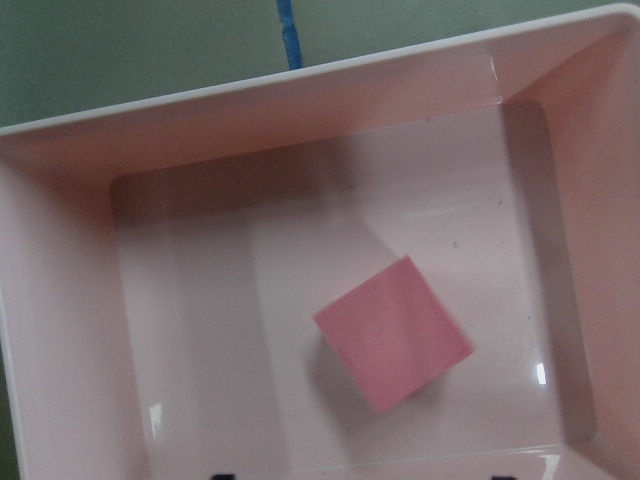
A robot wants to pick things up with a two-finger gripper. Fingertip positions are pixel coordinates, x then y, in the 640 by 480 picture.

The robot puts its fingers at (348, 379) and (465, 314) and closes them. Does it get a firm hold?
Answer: Yes

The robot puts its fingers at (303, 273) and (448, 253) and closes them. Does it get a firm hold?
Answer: No

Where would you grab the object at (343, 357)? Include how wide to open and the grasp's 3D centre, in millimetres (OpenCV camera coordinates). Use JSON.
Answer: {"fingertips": [[333, 363], [449, 285]], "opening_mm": 84, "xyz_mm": [42, 52, 278]}

